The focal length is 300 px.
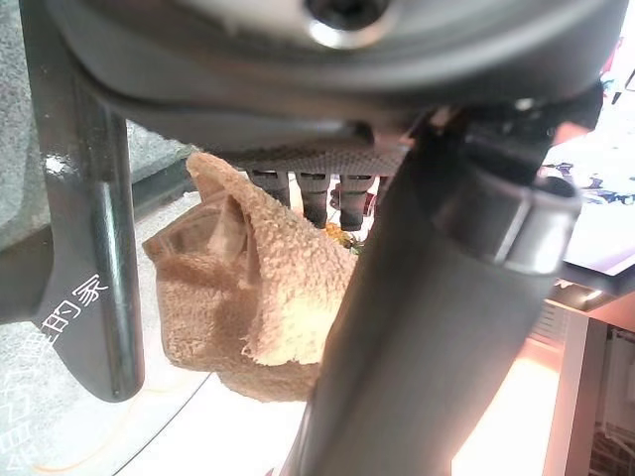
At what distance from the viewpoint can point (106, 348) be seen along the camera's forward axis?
345 millimetres

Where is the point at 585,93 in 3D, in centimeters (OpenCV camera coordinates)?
(4.3, -2.6, 5.0)

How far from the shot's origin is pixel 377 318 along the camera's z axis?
0.065 metres

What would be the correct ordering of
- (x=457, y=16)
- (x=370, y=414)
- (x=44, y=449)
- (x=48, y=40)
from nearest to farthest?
(x=457, y=16) → (x=370, y=414) → (x=48, y=40) → (x=44, y=449)

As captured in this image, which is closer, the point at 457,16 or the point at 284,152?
the point at 457,16

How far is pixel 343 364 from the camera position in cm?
7.0

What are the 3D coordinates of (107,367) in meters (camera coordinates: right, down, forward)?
(-0.268, 0.141, 0.360)

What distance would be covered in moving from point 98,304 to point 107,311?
1.4cm

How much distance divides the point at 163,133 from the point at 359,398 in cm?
7.1

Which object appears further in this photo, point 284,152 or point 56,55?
point 56,55

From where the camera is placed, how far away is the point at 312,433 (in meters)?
0.079

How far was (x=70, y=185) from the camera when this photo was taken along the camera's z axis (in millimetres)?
267

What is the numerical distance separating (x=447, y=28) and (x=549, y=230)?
3.7cm

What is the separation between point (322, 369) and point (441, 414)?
1.19 inches

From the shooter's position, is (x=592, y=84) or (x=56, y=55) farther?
(x=56, y=55)

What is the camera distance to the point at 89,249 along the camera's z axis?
0.294m

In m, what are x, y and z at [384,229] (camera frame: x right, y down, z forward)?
(0.011, -0.004, 0.065)

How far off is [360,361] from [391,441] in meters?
0.020

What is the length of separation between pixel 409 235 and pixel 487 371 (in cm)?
3.3

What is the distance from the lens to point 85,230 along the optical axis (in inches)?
11.33

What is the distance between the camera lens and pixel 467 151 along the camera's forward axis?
5.3 centimetres

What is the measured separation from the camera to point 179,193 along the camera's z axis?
0.668 meters

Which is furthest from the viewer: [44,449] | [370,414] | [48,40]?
[44,449]
